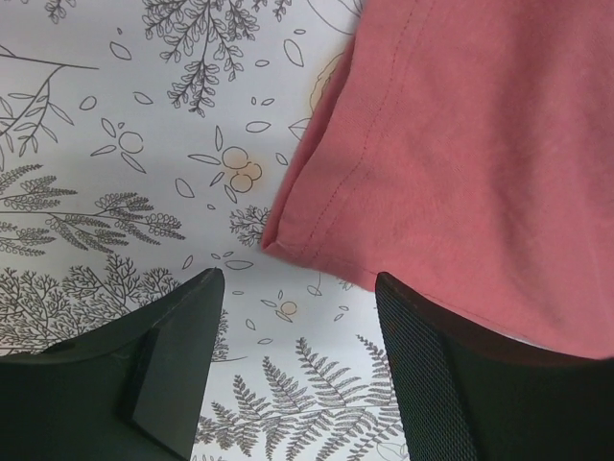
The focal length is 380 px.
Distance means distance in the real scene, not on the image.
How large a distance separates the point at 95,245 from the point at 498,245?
17.4cm

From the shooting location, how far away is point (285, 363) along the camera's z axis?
0.185 metres

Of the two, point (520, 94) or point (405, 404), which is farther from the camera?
point (520, 94)

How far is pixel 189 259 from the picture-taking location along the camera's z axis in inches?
6.09

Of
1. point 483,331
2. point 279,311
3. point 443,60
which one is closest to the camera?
point 483,331

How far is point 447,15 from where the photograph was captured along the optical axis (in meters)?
0.129

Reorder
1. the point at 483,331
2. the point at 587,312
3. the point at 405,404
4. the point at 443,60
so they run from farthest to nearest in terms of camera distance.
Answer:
the point at 587,312 > the point at 443,60 > the point at 405,404 > the point at 483,331

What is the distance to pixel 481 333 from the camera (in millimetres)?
85

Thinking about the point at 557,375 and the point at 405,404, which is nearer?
the point at 557,375

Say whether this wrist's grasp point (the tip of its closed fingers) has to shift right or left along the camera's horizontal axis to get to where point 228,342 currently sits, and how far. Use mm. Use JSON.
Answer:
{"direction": "left", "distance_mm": 32}

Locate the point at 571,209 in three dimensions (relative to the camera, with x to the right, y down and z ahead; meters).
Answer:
(0.124, -0.011, 0.170)

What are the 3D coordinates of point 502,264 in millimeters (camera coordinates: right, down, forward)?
(97, 15, 178)

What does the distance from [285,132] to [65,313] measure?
0.119m

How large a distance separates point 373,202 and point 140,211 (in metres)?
0.092

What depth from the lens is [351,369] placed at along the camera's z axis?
0.193 metres

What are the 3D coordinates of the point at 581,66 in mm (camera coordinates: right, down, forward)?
(109, -64, 143)

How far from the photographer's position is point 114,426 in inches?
2.67

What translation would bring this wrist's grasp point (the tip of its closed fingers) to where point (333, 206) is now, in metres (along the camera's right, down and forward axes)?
(0.015, -0.029, 0.004)

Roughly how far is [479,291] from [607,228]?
0.220 ft

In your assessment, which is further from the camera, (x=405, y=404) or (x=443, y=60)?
(x=443, y=60)

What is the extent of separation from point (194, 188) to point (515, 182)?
134 mm

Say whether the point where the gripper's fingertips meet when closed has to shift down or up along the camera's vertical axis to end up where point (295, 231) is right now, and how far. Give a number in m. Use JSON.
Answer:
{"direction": "up", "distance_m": 0.019}

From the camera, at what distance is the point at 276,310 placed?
0.562 ft

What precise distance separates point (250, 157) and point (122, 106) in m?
0.047

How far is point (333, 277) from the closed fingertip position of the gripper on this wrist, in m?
0.025

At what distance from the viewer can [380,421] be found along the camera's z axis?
0.699 feet

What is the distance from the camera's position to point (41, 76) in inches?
4.73
